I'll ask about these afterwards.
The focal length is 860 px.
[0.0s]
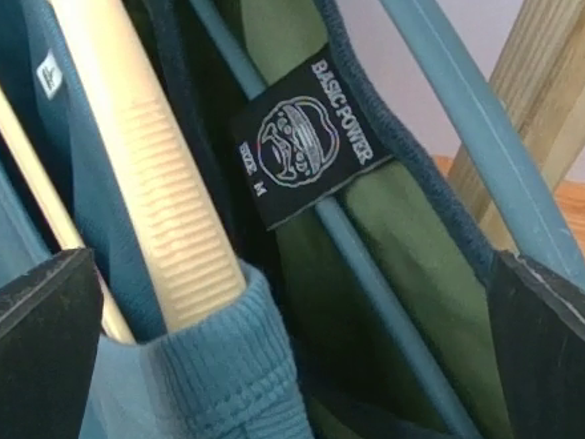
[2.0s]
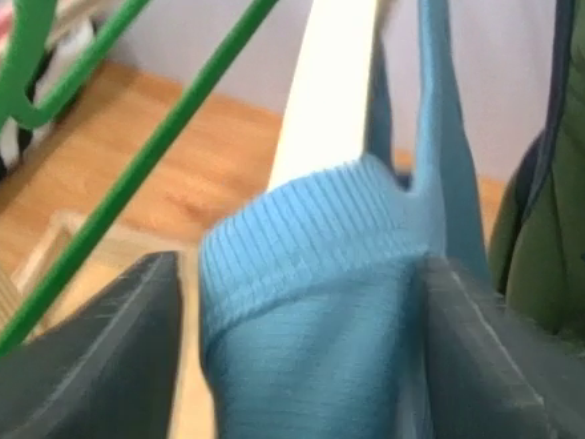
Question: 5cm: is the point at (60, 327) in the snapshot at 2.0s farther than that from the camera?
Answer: Yes.

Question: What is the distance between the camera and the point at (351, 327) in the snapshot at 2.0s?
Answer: 13cm or so.

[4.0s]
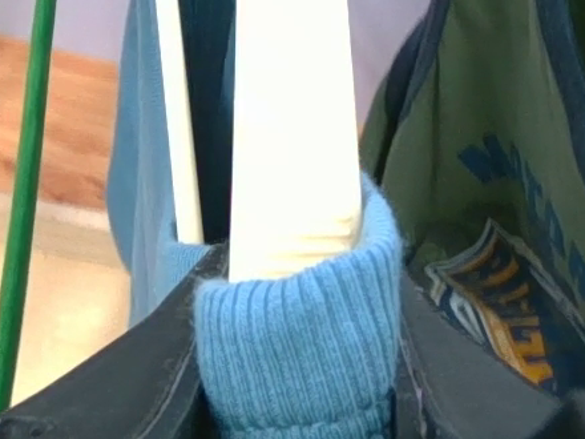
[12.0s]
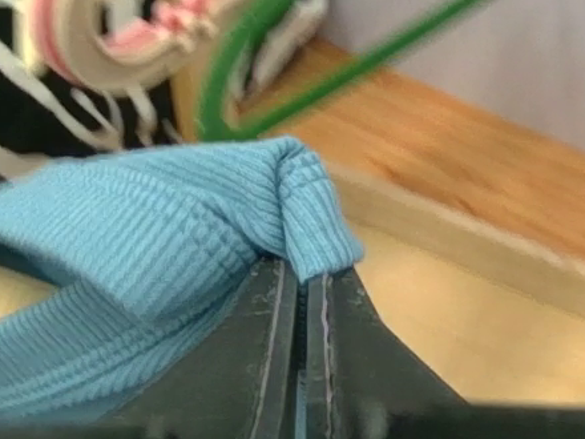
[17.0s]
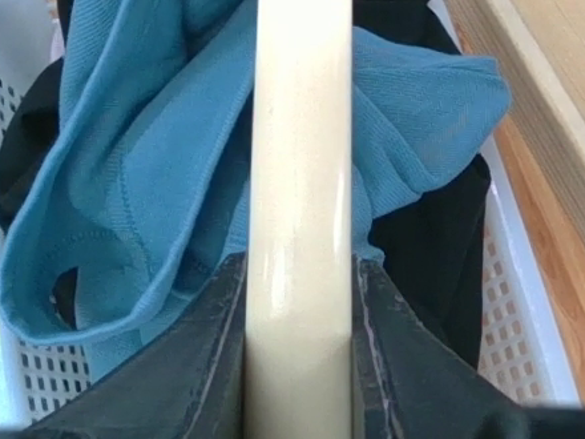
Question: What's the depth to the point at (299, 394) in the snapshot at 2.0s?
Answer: The camera is 13cm from the point at (299, 394) in the snapshot at 2.0s.

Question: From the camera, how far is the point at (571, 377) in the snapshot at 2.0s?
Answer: The depth is 9cm.

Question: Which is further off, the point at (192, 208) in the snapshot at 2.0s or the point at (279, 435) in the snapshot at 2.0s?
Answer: The point at (192, 208) in the snapshot at 2.0s sits farther back.

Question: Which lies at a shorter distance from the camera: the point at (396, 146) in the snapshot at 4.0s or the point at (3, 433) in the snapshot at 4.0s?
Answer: Should be the point at (3, 433) in the snapshot at 4.0s.

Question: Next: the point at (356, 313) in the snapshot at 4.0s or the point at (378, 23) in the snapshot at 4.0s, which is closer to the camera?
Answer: The point at (356, 313) in the snapshot at 4.0s sits closer.

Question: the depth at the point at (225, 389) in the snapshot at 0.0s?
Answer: It's roughly 15cm from the lens.

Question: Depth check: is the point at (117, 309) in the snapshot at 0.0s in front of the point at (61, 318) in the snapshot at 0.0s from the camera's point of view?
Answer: No.

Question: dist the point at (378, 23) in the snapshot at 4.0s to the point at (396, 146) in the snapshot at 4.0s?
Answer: roughly 23cm

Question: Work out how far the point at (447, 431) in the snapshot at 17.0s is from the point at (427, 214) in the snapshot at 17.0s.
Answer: I'd say 32cm.

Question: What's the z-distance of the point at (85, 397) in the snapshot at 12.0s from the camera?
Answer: Around 15cm.

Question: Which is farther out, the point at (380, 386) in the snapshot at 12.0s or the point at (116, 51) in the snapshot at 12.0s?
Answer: The point at (116, 51) in the snapshot at 12.0s, I'd say.

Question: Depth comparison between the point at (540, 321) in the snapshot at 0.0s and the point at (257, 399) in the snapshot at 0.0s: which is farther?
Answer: Farther: the point at (257, 399) in the snapshot at 0.0s

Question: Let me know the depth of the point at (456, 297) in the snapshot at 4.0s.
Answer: It's about 47cm away.

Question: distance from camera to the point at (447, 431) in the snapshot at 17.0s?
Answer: 8cm from the camera.

